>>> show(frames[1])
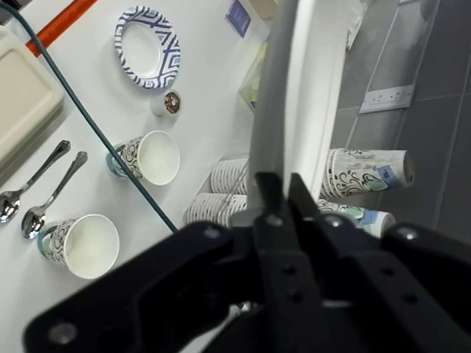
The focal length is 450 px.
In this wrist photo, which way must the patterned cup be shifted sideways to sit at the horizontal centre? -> Right
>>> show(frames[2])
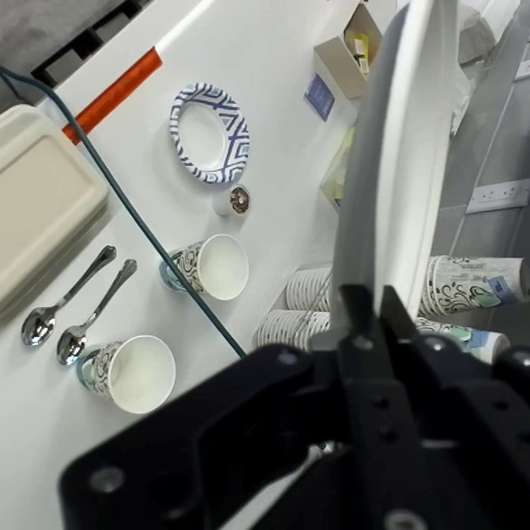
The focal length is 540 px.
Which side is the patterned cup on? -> Left
